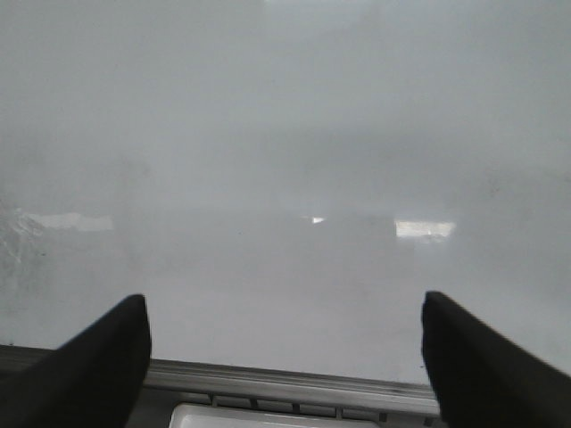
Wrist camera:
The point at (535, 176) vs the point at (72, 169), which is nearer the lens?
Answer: The point at (535, 176)
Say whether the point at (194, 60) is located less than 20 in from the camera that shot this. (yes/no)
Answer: Yes
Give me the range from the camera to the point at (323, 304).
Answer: 11.3 in
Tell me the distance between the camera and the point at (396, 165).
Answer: 10.8 in
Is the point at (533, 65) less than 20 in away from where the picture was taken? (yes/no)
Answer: Yes
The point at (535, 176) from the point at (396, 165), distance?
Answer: 3.2 in
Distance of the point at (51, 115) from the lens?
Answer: 12.2 in
